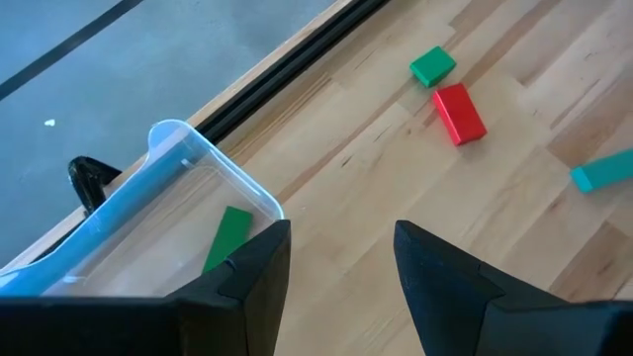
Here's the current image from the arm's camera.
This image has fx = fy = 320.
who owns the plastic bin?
can't tell from the photo
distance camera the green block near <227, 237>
29.4 cm
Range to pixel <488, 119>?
33.4 cm
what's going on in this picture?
a black gripper is over a wooden table with a red block, a couple of green or teal blocks, and a clear plastic bin holding another green block.
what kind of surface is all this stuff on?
it's on a light wooden tabletop made of joined planks.
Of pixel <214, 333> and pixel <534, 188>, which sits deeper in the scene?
pixel <534, 188>
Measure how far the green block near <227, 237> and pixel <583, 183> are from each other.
34.0 cm
